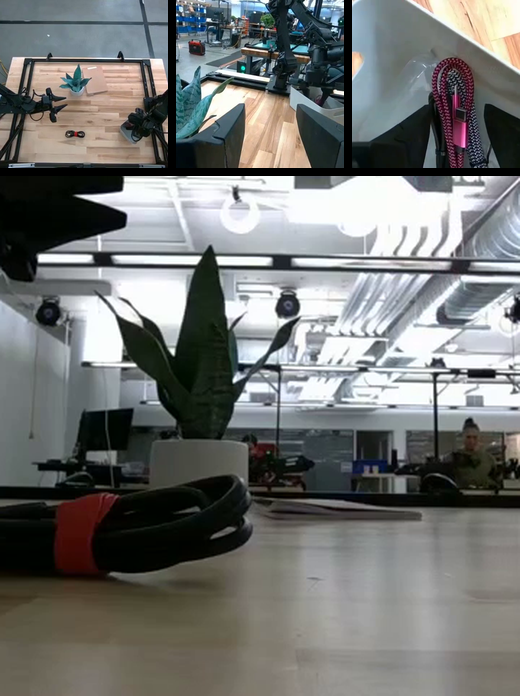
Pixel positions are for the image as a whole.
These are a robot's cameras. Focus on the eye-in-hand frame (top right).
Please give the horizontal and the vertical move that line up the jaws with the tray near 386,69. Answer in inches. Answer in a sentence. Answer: You point straight at the tray near 386,69 after moving 3.0 inches to the left and 0.5 inches up.
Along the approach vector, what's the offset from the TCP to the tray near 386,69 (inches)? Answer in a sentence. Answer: Along where the gripper points, the separation between its tips and the tray near 386,69 is 2.6 inches.
